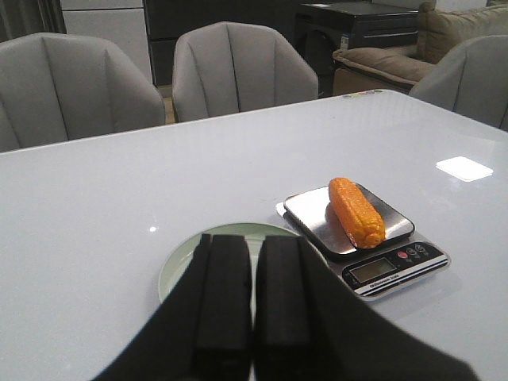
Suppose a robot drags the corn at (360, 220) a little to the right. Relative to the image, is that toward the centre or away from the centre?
Away from the centre.
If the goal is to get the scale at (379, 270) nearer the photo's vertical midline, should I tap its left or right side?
Right.
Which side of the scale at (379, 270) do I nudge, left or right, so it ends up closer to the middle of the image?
Right.
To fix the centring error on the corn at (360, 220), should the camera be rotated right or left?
Right.
